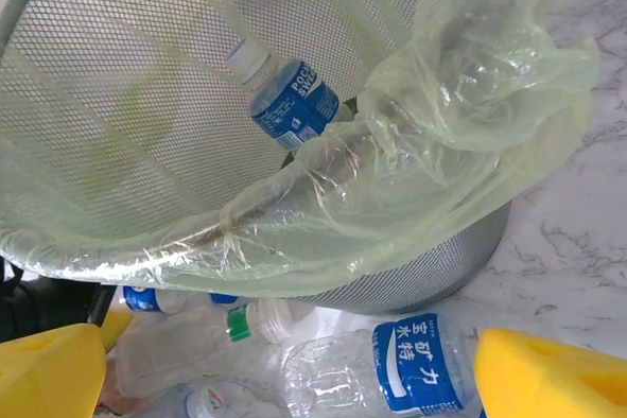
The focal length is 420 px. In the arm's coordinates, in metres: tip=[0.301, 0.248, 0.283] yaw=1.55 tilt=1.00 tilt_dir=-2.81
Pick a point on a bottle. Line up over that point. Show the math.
Bottle: pixel (293, 105)
Going straight down, the gripper lands at: (450, 383)
Error right in the image ≈ -0.072 m
Error up in the image ≈ 0.192 m
Image right, in the arm's axes = (cos(yaw), sin(yaw)) = (cos(1.55), sin(1.55)) = (0.021, 1.000)
Image up, in the arm's axes = (-sin(yaw), cos(yaw)) = (-1.000, 0.021)
Move = error right * image right + error up * image up = -0.072 * (0.021, 1.000) + 0.192 * (-1.000, 0.021) = (-0.194, -0.068) m
Goal = tip + move = (0.301, 0.248) + (-0.194, -0.068) = (0.107, 0.180) m
Distance to move = sqrt((-0.194)^2 + (-0.068)^2) = 0.206 m
Lined up before moving (within 0.02 m)? 0.206 >= 0.02, so no
